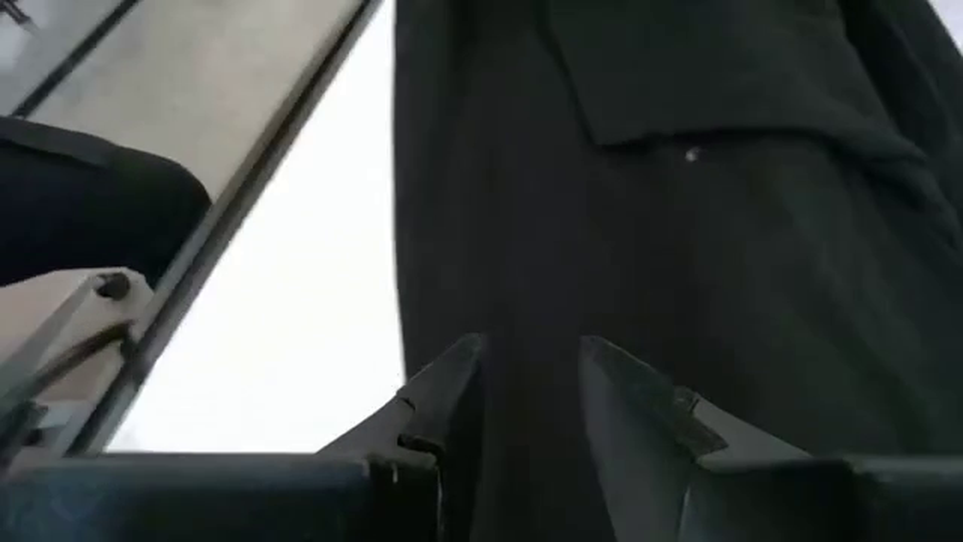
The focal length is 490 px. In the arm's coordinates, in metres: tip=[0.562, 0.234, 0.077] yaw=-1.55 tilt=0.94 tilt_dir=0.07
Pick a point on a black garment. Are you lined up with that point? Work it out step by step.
Black garment: at (790, 264)
Spot straight below the gripper: (527, 433)
Offset right in the image ≈ 0.104 m
Offset up in the image ≈ 0.062 m
Image right, in the arm's axes = (cos(yaw), sin(yaw)) = (cos(-1.55), sin(-1.55)) = (0.021, -1.000)
Image up, in the arm's axes = (-sin(yaw), cos(yaw)) = (1.000, 0.021)
Move = offset right * image right + offset up * image up = 0.104 * (0.021, -1.000) + 0.062 * (1.000, 0.021) = (0.064, -0.103) m
Goal = tip + move = (0.562, 0.234) + (0.064, -0.103) = (0.626, 0.131) m
Distance to move = sqrt(0.064^2 + (-0.103)^2) = 0.121 m
Lined up (within 0.02 m)? 0.121 >= 0.02, so no
